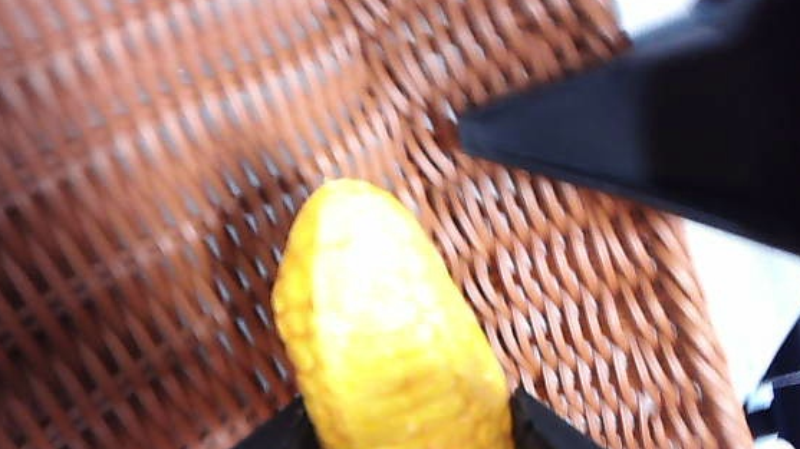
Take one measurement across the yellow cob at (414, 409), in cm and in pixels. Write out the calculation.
Actual span: about 4.8 cm
Endpoints: (321, 442), (503, 379)
Span in pixels = sqrt((503 - 321)^2 + (442 - 379)^2) = 193 px
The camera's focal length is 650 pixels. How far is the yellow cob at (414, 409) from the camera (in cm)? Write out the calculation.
Depth = focal length * actual span / span in pixels = 650 * 4.8 / 193 = 16.2 cm
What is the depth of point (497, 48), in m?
0.190
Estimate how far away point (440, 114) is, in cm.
20.2
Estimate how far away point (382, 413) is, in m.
0.154
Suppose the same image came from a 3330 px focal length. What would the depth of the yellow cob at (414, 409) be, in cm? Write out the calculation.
Depth = focal length * actual span / span in pixels = 3330 * 4.8 / 193 = 82.8 cm
